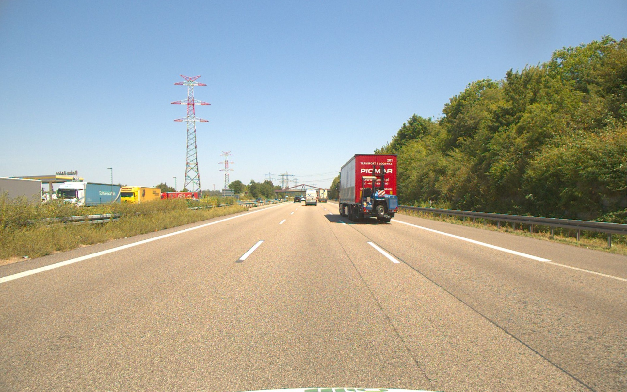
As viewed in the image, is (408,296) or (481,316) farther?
(408,296)

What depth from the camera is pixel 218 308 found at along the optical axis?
719cm

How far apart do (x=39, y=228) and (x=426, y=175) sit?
45.0 meters

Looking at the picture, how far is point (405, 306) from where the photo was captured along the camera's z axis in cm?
739

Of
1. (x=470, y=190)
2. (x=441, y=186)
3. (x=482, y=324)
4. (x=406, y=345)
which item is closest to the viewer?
(x=406, y=345)

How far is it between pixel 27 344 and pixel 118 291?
3055mm

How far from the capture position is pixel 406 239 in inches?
757

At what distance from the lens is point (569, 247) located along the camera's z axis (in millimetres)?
16497

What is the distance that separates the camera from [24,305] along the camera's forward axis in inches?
289

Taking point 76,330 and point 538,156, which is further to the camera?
point 538,156

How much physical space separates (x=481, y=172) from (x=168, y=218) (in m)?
23.8

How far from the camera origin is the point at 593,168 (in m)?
22.2

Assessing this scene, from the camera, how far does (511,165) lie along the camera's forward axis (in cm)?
3337

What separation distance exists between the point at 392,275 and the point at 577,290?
325cm

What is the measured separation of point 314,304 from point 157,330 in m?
2.33

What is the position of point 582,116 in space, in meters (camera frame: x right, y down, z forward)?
(15.00, -4.13, 29.94)

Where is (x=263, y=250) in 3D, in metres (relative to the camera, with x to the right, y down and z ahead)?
(-1.60, 1.57, 15.23)

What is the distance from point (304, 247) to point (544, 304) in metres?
9.13

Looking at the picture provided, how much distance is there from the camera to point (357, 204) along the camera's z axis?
3087 centimetres

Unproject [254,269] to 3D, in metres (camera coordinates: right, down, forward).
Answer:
(-1.35, 1.54, 11.03)

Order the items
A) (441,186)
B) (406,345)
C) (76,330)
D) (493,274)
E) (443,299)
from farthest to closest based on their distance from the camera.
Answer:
(441,186)
(493,274)
(443,299)
(76,330)
(406,345)

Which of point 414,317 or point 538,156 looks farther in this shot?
point 538,156

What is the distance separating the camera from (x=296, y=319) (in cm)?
658
